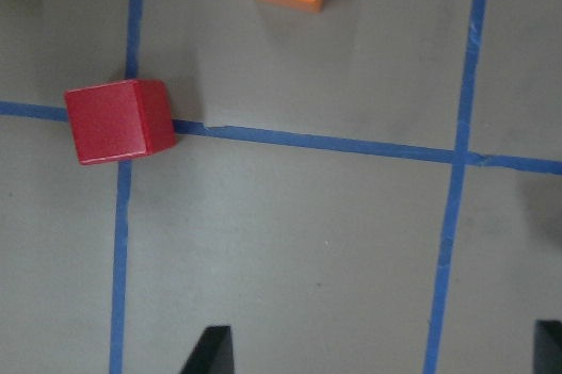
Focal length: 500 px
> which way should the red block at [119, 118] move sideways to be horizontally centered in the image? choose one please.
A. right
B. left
A.
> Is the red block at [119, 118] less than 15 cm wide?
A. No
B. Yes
B.
